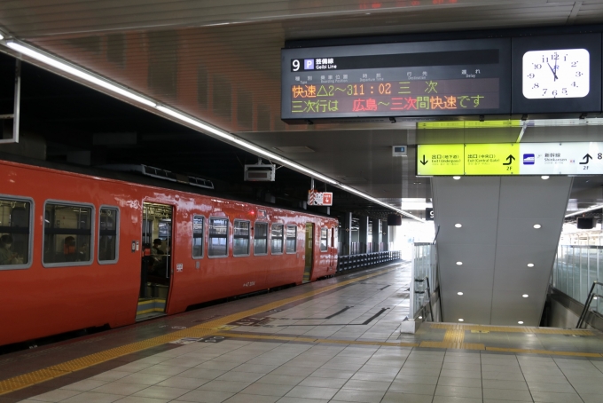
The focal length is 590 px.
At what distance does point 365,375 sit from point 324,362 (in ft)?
2.31

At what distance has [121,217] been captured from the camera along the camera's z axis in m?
8.79

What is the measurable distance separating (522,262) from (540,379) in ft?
29.1

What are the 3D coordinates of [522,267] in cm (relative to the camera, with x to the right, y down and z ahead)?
(544, 163, 1441)

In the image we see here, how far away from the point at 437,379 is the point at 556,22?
354 centimetres

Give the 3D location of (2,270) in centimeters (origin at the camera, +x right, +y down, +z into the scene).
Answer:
(-333, 76, 651)

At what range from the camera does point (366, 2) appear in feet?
15.7

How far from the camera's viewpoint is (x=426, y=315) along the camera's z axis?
11602mm

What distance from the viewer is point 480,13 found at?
200 inches

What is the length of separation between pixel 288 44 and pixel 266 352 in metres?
3.67

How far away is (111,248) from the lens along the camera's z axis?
336 inches

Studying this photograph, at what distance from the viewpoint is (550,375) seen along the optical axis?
240 inches

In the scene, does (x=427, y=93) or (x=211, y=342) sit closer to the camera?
(x=427, y=93)

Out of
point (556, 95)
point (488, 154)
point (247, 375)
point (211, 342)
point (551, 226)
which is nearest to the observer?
point (556, 95)

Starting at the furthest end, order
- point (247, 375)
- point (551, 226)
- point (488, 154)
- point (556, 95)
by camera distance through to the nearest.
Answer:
point (551, 226)
point (488, 154)
point (247, 375)
point (556, 95)

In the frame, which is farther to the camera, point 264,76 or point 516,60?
point 264,76

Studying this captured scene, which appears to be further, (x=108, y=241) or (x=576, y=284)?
(x=576, y=284)

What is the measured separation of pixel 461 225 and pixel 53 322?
9318 mm

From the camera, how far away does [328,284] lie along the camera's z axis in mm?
18484

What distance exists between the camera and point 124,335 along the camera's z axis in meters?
8.27

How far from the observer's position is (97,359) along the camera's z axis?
6.59 metres

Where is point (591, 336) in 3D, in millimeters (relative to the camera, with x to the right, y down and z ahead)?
(4457, 2075, 8992)

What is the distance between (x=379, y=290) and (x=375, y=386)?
10.7 metres
